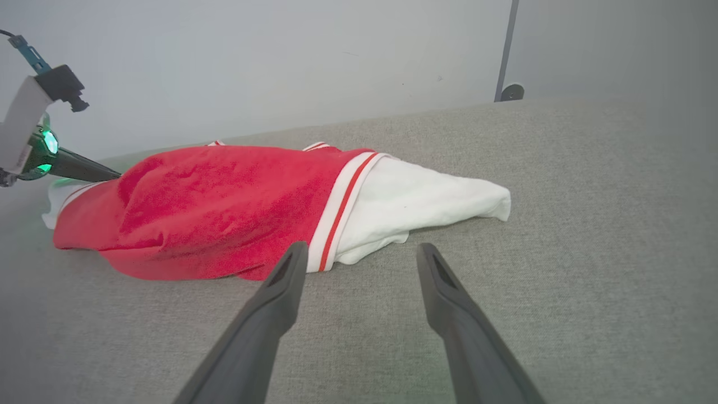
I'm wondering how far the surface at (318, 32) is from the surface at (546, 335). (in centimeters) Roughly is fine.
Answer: 50
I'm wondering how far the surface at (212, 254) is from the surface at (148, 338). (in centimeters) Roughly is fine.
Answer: 7
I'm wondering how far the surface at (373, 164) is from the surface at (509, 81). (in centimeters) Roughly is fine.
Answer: 48
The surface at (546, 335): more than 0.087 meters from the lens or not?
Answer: yes
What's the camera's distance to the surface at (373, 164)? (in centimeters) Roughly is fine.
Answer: 20
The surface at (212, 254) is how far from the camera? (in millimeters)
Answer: 195
